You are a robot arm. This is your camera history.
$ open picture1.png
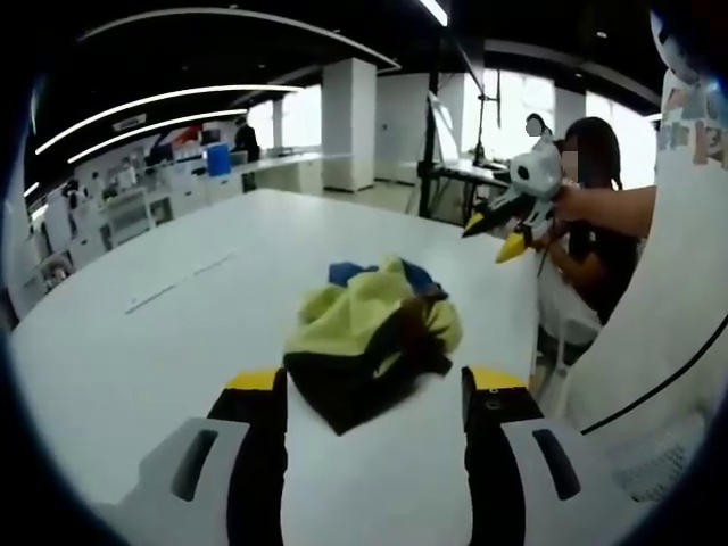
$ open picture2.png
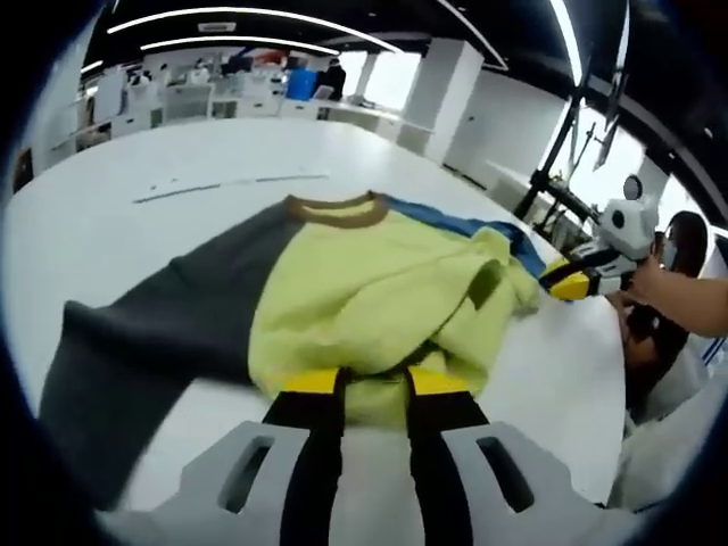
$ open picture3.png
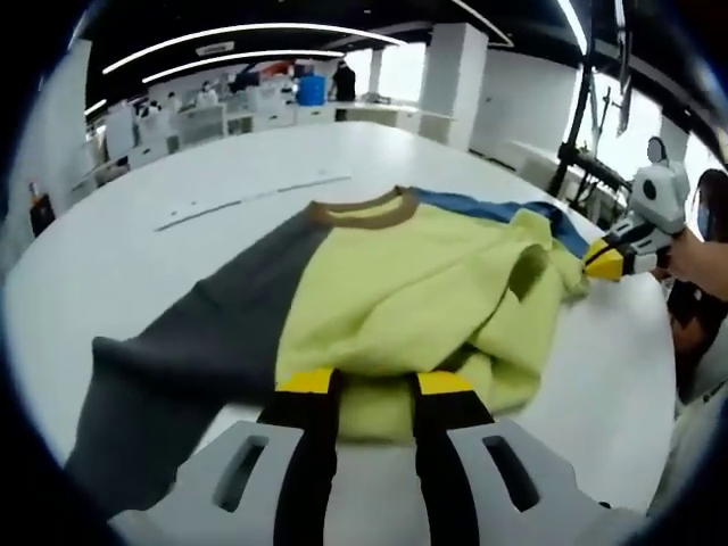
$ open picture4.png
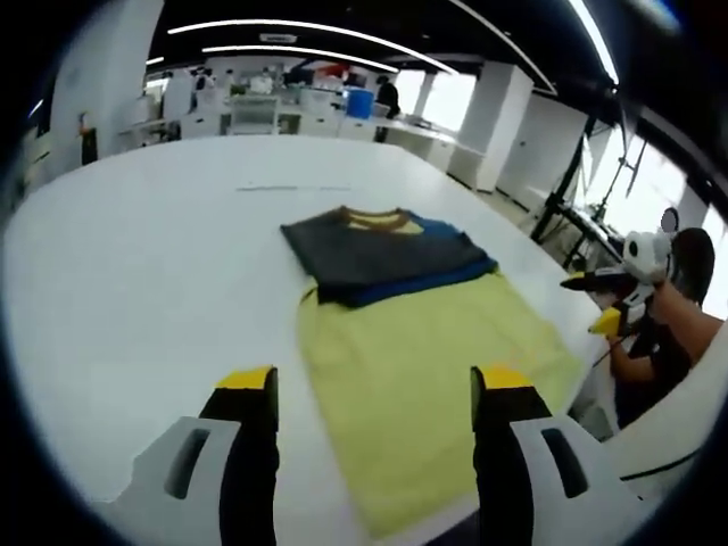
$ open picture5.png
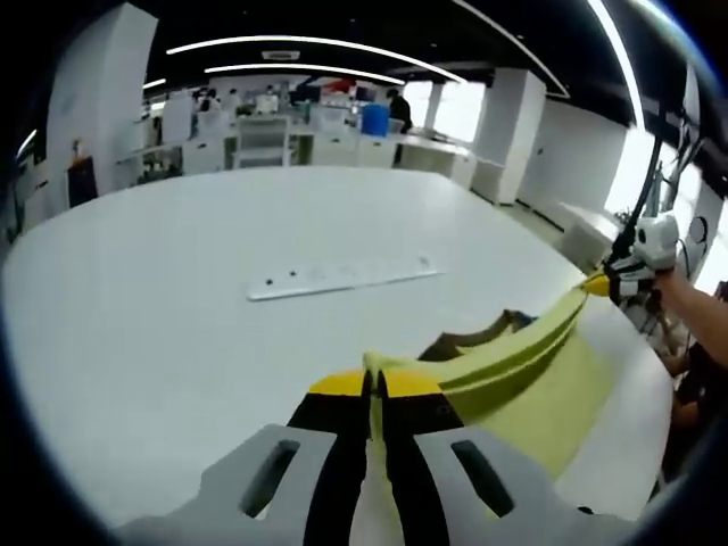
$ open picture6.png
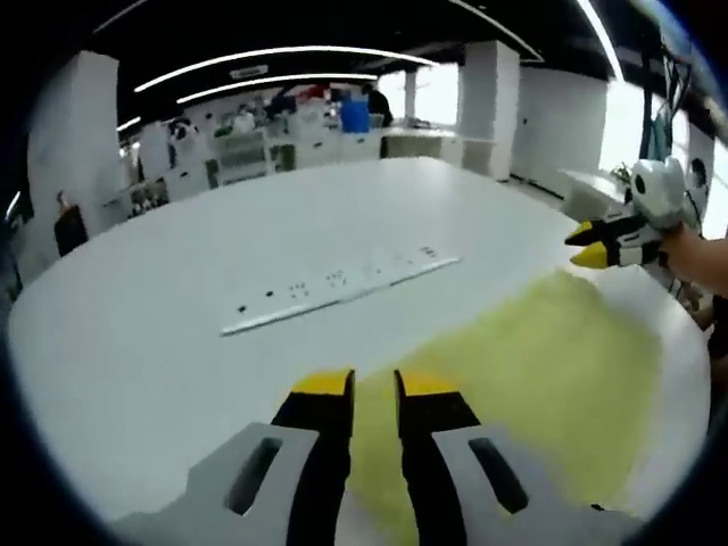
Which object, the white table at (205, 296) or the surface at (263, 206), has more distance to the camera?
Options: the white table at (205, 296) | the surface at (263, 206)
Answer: the surface at (263, 206)
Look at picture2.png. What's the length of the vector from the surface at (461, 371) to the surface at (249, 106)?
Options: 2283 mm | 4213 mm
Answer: 2283 mm
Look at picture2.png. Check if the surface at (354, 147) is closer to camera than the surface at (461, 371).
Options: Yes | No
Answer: No
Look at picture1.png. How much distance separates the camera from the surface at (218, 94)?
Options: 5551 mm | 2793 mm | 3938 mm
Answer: 3938 mm
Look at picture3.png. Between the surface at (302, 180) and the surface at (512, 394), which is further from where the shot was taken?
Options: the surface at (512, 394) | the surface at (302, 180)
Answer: the surface at (302, 180)
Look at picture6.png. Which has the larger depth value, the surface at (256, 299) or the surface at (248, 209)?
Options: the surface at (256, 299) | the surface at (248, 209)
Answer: the surface at (248, 209)
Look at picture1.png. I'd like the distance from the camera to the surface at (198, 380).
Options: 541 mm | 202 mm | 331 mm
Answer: 202 mm
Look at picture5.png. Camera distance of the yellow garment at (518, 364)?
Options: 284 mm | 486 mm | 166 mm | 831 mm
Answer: 166 mm
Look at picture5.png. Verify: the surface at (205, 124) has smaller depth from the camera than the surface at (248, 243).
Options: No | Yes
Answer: No
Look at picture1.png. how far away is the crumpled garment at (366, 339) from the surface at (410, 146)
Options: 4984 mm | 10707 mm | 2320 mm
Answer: 4984 mm
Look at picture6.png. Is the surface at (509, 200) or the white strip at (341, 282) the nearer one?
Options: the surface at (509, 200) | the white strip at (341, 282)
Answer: the white strip at (341, 282)
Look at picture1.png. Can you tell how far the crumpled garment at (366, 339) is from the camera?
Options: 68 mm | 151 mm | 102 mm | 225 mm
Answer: 225 mm
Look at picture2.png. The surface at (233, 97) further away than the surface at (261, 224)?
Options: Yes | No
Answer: Yes
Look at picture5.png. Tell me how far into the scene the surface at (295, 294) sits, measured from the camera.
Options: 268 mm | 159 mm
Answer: 268 mm
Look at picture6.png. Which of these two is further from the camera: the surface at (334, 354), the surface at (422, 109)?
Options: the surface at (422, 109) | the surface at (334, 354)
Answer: the surface at (422, 109)
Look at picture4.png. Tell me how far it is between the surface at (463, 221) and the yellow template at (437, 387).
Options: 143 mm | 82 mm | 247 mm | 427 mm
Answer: 427 mm
